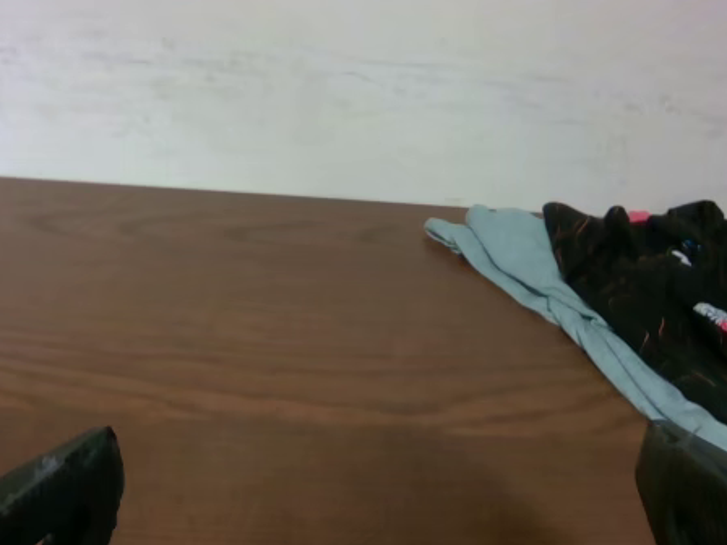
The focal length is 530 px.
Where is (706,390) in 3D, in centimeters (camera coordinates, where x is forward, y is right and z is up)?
(34.1, 22.7, -7.8)

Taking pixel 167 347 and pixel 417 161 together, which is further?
pixel 417 161

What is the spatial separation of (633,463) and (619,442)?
0.02 meters

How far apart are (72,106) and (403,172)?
1.216 ft

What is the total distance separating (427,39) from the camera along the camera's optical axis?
1.751 feet

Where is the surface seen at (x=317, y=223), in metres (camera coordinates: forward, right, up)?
(0.562, -0.048, 0.053)

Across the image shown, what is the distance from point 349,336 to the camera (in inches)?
15.62

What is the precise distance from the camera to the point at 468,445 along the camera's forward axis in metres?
0.31

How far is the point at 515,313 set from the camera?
1.431 ft

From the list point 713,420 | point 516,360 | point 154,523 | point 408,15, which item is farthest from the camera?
point 408,15

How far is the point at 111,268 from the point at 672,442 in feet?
1.52

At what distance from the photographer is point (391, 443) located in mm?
310

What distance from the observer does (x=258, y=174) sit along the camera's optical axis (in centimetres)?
61.1

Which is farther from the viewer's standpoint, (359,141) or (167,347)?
(359,141)

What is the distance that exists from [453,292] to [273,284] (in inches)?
6.12

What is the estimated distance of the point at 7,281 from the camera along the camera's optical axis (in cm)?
43.2

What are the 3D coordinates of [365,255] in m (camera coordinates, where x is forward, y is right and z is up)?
(0.508, 0.003, 0.016)

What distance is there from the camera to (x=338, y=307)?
1.405ft

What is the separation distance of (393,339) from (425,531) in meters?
0.15

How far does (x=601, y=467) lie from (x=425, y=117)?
0.40 metres

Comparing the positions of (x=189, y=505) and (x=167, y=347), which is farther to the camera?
(x=167, y=347)

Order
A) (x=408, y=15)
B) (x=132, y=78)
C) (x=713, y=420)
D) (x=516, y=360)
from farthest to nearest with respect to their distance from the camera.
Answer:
(x=132, y=78) → (x=408, y=15) → (x=516, y=360) → (x=713, y=420)

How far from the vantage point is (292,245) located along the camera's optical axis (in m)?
0.52
